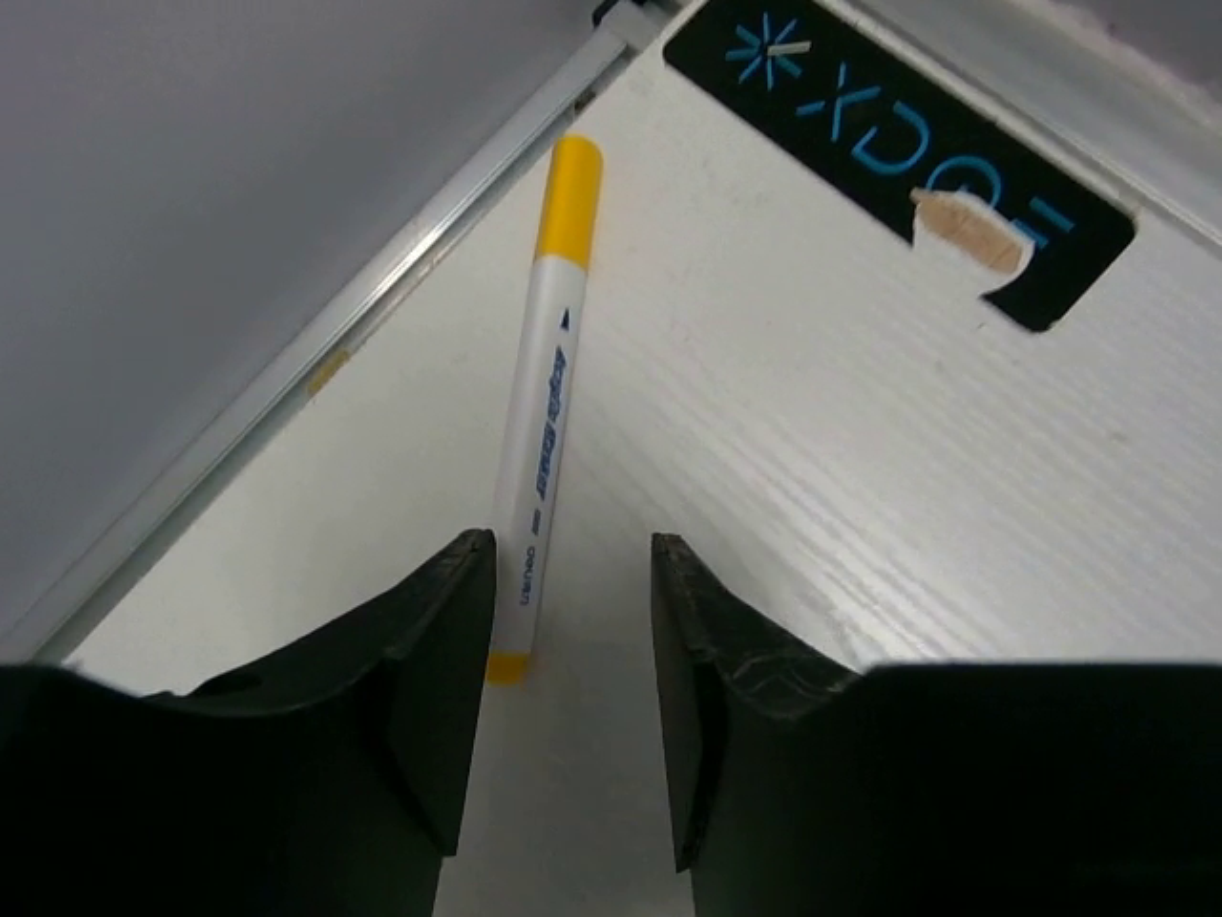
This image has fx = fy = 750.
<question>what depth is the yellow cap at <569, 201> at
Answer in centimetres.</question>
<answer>17.3 cm</answer>
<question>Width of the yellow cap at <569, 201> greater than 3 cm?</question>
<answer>no</answer>
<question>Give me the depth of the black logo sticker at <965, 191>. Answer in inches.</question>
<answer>6.5 in</answer>
